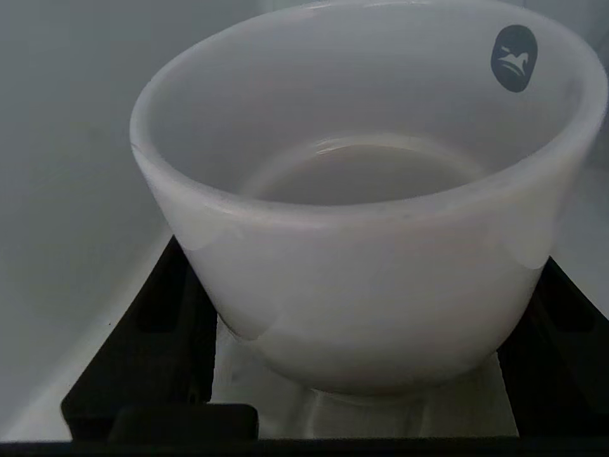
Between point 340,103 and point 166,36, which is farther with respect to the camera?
point 166,36

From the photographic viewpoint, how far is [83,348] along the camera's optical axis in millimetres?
205

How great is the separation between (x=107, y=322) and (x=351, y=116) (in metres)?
0.165

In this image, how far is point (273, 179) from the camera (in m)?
0.123

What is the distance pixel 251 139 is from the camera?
0.117 metres

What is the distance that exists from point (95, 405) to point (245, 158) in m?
0.073

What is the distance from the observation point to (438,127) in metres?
0.117

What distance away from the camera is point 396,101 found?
4.66 inches

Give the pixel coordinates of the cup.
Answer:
(365,210)

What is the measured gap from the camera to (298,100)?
0.392 feet

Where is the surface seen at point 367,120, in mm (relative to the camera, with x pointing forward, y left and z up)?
(124, -19, 33)

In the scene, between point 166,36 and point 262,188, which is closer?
point 262,188

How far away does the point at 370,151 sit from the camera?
12.5cm

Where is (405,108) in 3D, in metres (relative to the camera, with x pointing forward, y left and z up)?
(0.119, -0.029, 0.035)

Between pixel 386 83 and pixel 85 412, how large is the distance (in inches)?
4.09

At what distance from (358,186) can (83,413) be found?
0.277ft

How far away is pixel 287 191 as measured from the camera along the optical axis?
121 mm
